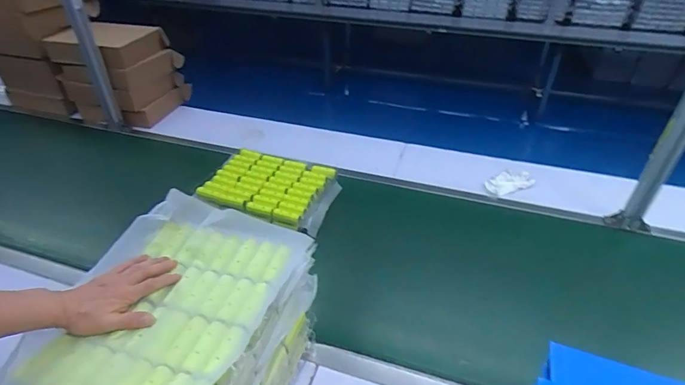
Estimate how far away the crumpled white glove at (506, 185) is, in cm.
129.9
